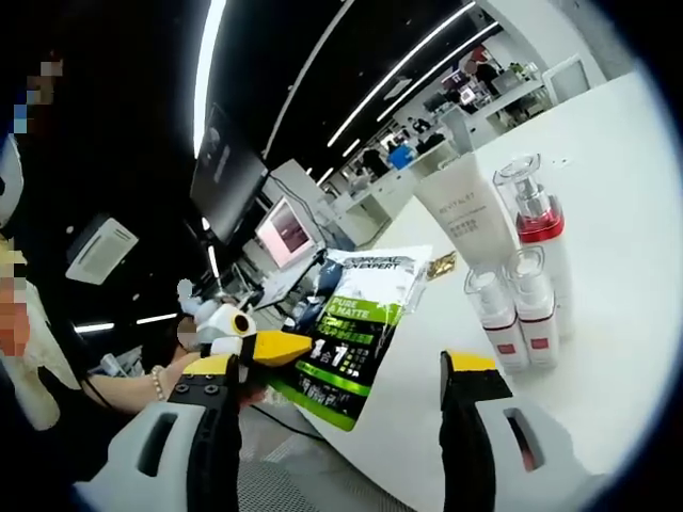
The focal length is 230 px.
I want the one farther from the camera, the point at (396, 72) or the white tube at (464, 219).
The point at (396, 72).
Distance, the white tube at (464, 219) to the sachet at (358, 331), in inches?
4.5 inches.
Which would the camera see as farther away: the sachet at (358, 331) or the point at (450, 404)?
The sachet at (358, 331).
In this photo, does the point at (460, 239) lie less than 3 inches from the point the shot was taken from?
No.
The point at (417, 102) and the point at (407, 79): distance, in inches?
24.4 inches.
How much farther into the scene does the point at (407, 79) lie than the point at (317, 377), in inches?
140.5 inches.
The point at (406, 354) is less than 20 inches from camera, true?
Yes.
